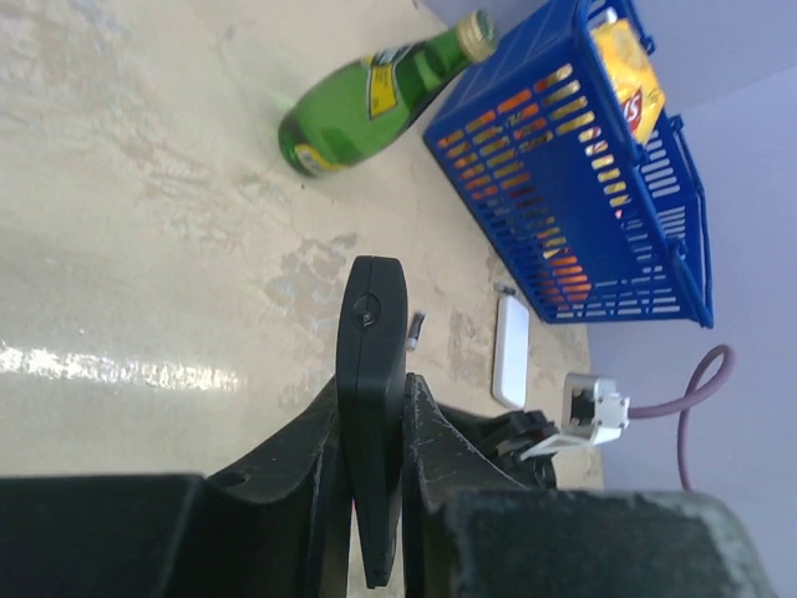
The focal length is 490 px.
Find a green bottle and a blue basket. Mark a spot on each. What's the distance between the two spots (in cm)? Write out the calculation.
Green bottle: pixel (355, 112), depth ~ 34.1 cm
Blue basket: pixel (590, 214), depth ~ 52.9 cm
Offset in the image plane ~ 24.1 cm
Depth offset = 52.9 - 34.1 = 18.8 cm
Distance = sqrt(offset in the image plane**2 + depth offset**2) = sqrt(24.1**2 + 18.8**2) = 30.6 cm
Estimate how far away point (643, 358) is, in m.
0.784
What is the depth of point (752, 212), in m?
0.731
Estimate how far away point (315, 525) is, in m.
0.072
